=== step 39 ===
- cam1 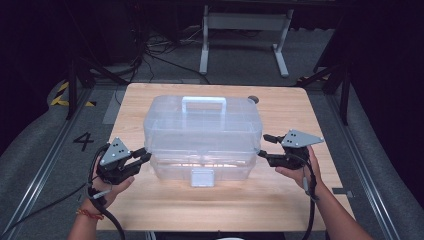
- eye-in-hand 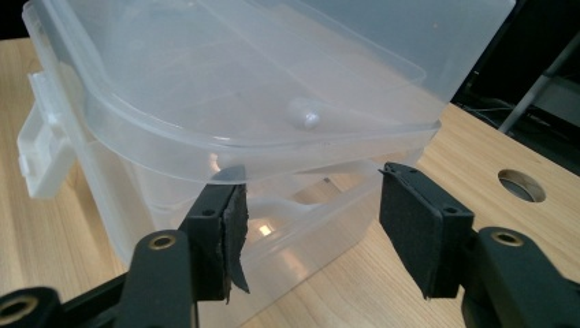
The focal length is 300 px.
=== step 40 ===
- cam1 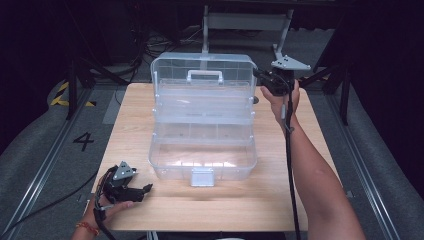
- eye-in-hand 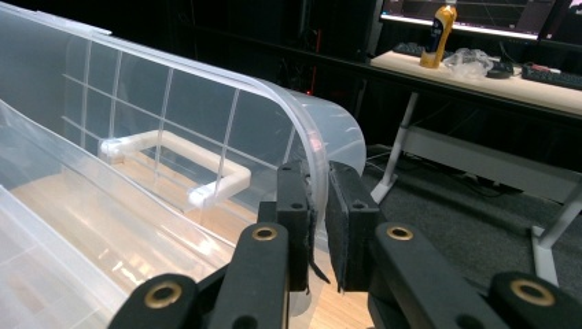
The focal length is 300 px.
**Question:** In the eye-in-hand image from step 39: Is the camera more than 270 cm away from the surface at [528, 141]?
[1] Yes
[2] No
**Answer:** [2]

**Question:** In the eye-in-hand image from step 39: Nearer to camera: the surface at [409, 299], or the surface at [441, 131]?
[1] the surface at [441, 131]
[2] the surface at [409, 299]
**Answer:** [2]

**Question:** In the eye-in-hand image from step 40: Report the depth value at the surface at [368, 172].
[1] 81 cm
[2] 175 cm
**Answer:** [2]

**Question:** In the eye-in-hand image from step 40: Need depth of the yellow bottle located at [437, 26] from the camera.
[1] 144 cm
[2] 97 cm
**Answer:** [2]

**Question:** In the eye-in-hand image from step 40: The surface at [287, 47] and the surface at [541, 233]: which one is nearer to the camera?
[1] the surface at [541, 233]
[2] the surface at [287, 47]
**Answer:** [2]

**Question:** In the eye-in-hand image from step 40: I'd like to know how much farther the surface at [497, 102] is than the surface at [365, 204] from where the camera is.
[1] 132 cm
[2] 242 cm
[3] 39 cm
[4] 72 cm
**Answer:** [4]

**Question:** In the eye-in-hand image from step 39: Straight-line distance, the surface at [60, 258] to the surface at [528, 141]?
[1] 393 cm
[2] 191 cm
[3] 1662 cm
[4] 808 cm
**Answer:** [2]

